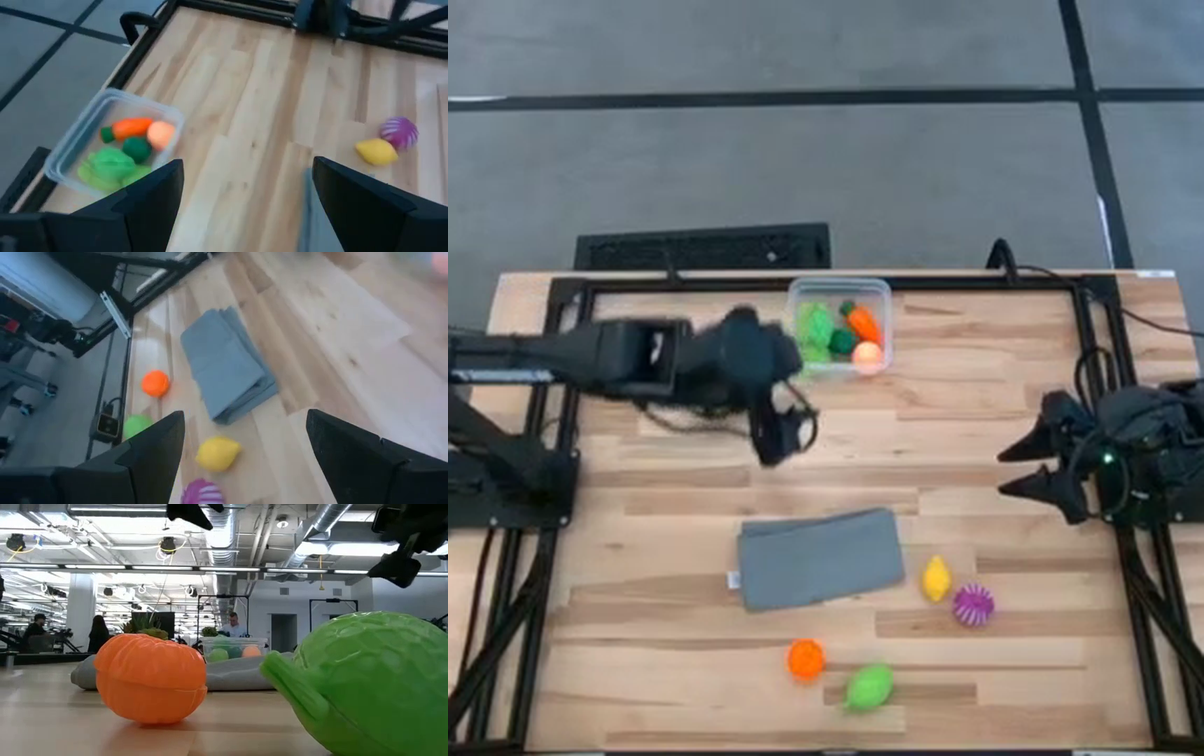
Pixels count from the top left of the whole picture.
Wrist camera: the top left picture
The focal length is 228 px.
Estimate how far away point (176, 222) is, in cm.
35.9
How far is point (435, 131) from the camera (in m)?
0.416
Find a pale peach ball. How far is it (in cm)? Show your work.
Pixel: (160, 134)
Edges: (153, 147), (166, 122)
Size in pixels = sqrt((166 - 153)^2 + (147 - 122)^2) = 28 px
Physical size ≈ 4.7 cm
Distance from the camera = focal length * physical size / size in pixels = 228 * 4.7 / 28 = 38.3 cm
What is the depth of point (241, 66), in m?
0.501
